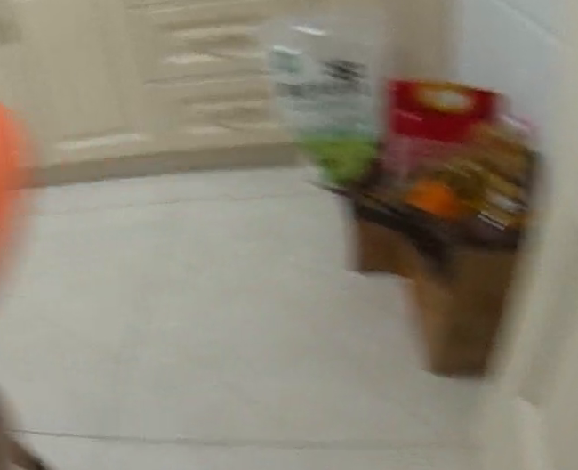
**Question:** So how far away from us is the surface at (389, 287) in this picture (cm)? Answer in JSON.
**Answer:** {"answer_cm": 119.5}

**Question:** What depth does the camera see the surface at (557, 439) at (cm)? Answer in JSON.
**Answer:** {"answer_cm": 52.4}

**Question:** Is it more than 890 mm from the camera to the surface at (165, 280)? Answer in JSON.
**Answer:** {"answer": true}

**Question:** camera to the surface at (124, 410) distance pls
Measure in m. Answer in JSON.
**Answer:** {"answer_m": 0.938}

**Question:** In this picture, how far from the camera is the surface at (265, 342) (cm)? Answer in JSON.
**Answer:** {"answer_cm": 107.2}

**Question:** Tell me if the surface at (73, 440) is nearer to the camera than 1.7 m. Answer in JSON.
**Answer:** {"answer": true}

